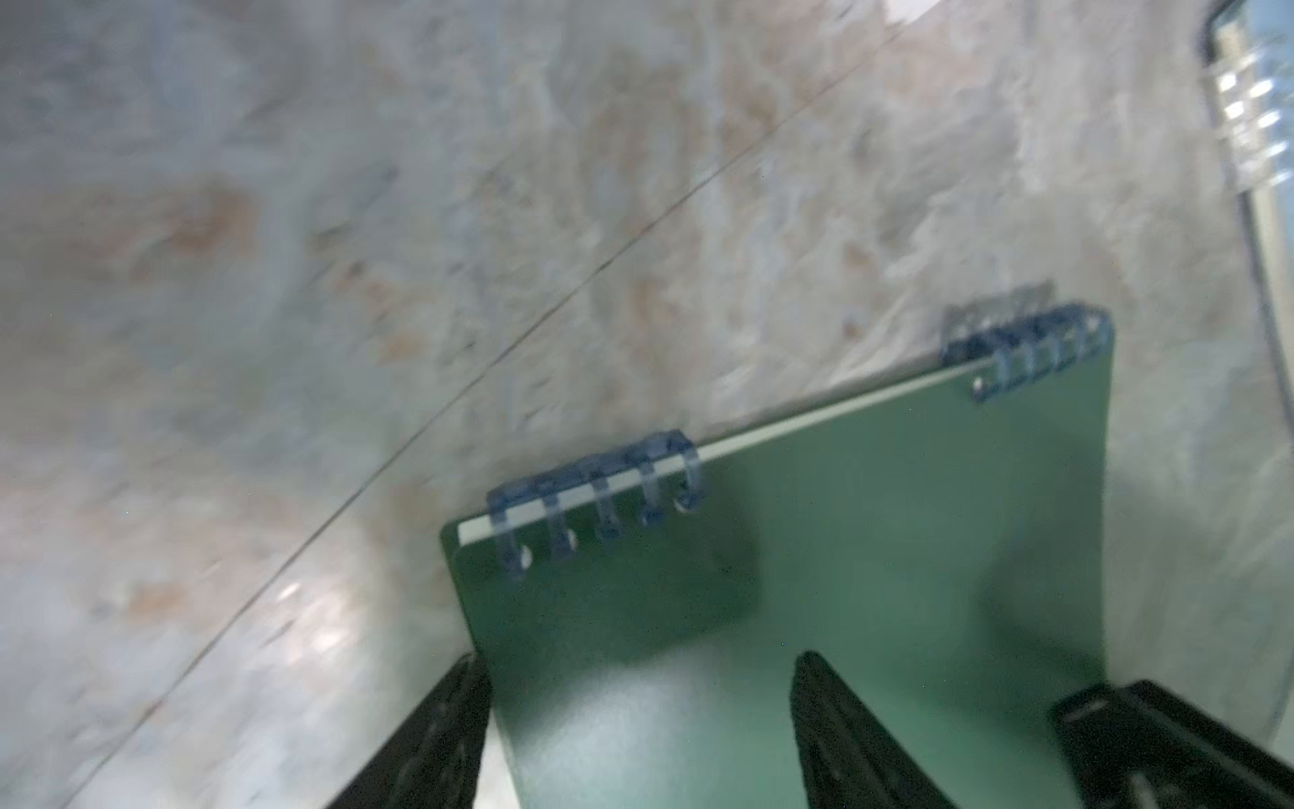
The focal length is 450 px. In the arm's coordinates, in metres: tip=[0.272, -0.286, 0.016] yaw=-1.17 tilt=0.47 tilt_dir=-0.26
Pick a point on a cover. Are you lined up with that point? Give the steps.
Cover: pixel (840, 547)
Going straight down, the gripper lands at: (630, 648)
Gap right in the image ≈ 0.056 m
Gap up in the image ≈ 0.015 m
Image right, in the arm's axes = (cos(yaw), sin(yaw)) = (cos(-1.17), sin(-1.17)) = (0.390, -0.921)
Image up, in the arm's axes = (-sin(yaw), cos(yaw)) = (0.921, 0.390)
Move = gap right × image right + gap up × image up = 0.056 × (0.390, -0.921) + 0.015 × (0.921, 0.390) = (0.036, -0.046) m
Goal = tip + move = (0.272, -0.286) + (0.036, -0.046) = (0.308, -0.332) m
Distance to move = √(0.036² + (-0.046)²) = 0.058 m
Lined up (within 0.02 m)? 0.058 ≥ 0.02, so no
